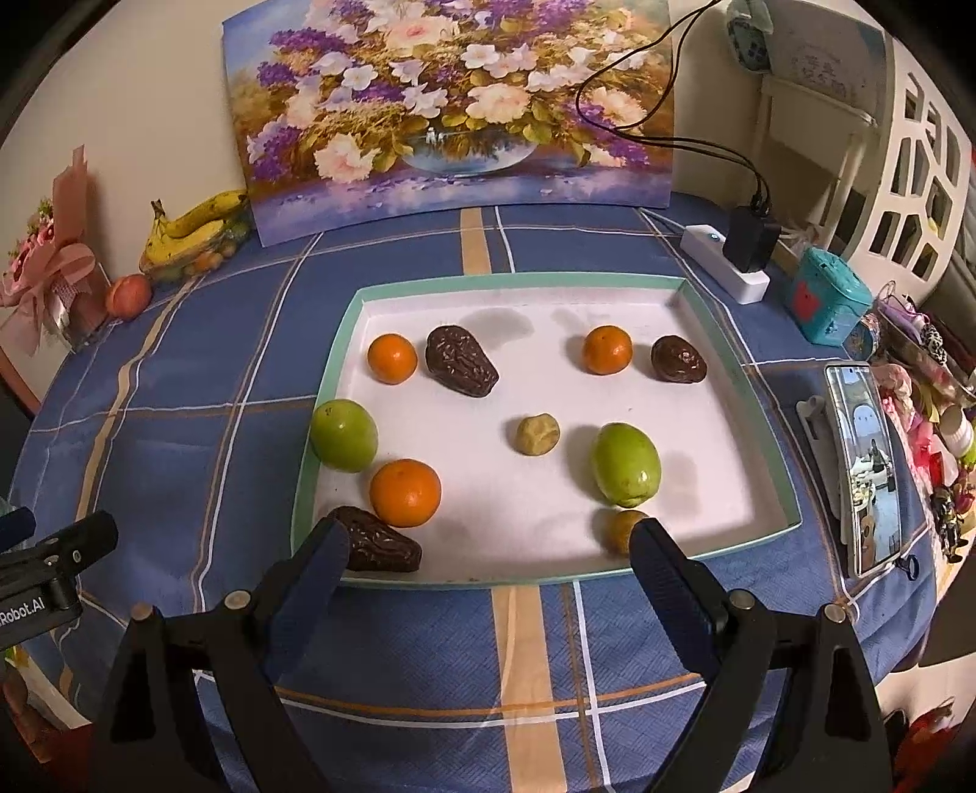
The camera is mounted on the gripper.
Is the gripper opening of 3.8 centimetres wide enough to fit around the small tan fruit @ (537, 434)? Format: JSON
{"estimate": true}
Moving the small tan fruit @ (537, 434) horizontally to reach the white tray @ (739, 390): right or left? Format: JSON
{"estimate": "right"}
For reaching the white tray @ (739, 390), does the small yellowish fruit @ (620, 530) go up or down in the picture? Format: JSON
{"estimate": "up"}
